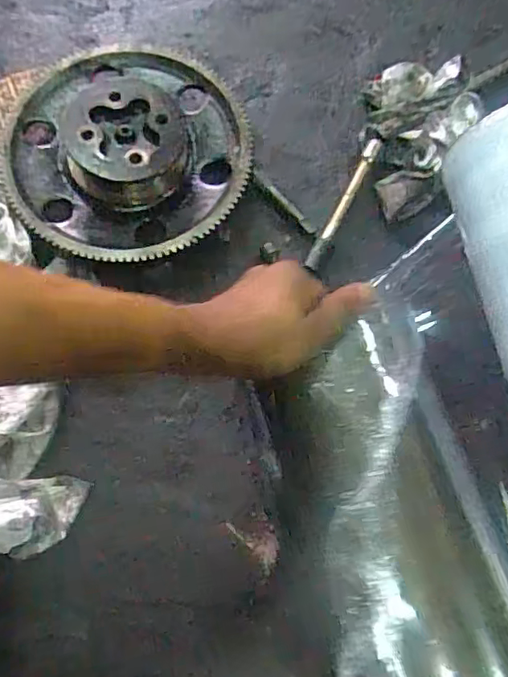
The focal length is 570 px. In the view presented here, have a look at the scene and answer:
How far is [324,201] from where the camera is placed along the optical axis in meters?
0.651

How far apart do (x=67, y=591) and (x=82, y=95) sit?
502 mm

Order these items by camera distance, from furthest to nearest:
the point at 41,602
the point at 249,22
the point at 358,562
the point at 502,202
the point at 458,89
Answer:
1. the point at 249,22
2. the point at 458,89
3. the point at 41,602
4. the point at 502,202
5. the point at 358,562

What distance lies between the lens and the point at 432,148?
636 mm

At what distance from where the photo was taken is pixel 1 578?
1.622ft

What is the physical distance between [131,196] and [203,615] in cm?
41.3

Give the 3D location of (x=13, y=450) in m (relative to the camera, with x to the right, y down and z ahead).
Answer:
(-0.224, 0.104, 0.507)

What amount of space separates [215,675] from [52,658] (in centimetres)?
14.4

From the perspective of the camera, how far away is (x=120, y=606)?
1.648ft

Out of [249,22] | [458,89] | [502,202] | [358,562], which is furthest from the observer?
[249,22]

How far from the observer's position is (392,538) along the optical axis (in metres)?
0.320

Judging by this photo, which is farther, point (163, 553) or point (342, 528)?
point (163, 553)

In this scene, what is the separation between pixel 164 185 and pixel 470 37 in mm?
437

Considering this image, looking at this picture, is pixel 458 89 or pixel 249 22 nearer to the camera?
pixel 458 89

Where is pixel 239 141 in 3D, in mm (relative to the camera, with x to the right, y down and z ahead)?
(-16, -204, 602)

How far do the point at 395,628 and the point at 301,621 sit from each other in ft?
0.679

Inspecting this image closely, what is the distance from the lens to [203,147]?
23.73 inches

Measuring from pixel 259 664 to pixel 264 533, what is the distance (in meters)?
0.110

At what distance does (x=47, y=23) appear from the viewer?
0.699 metres

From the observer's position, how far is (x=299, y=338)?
336 mm

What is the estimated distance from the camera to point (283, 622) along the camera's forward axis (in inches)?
19.43

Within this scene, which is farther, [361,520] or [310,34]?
[310,34]

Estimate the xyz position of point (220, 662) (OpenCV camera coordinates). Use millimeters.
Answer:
(-29, 283, 479)
